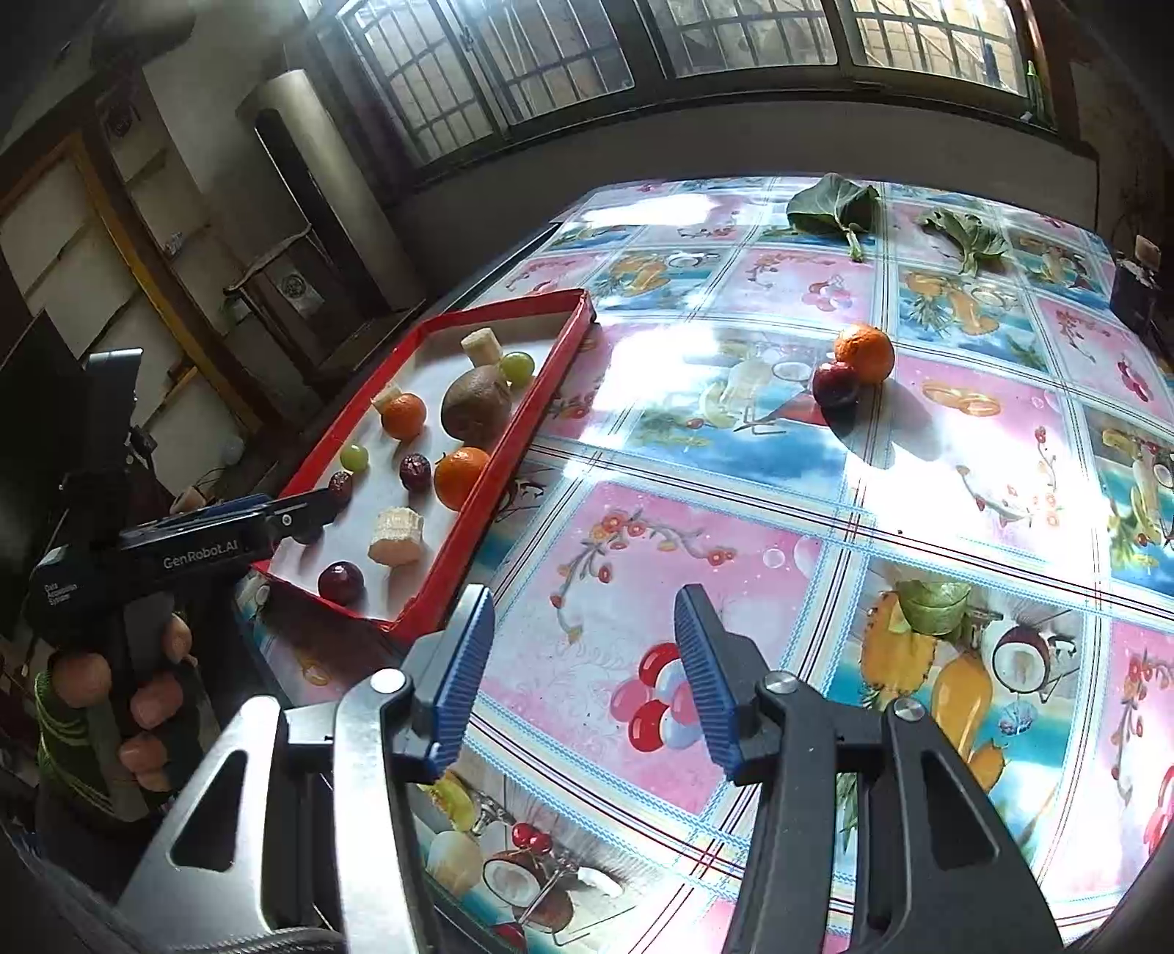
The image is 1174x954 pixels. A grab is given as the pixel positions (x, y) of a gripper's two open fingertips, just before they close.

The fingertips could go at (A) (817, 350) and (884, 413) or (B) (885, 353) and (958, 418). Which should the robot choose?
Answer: A

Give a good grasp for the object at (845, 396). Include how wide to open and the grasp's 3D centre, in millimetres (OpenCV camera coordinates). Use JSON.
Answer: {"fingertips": [[817, 357], [883, 404]], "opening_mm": 55, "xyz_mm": [151, -59, 219]}

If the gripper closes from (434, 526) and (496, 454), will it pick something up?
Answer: No

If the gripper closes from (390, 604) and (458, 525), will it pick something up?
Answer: No

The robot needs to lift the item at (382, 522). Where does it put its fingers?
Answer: [[375, 586], [440, 512]]

